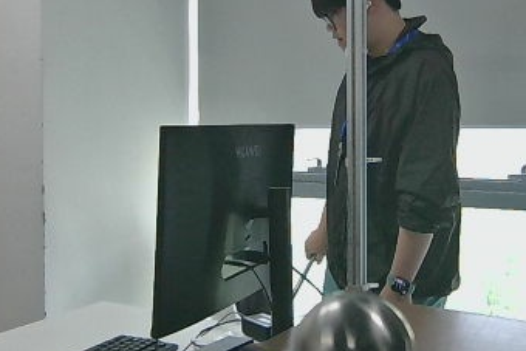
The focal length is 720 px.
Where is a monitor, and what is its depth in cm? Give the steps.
Pixel: (226, 175)
Endpoints: (222, 310), (223, 126)
Span in pixels = √((223 − 222)² + (310 − 126)²) = 184 px
Actual span ≈ 31.7 cm
Depth = focal length × actual span / span in pixels = 720 × 31.7 / 184 = 124.0 cm
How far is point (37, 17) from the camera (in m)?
2.265
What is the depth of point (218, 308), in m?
1.229
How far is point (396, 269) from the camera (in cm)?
161.6
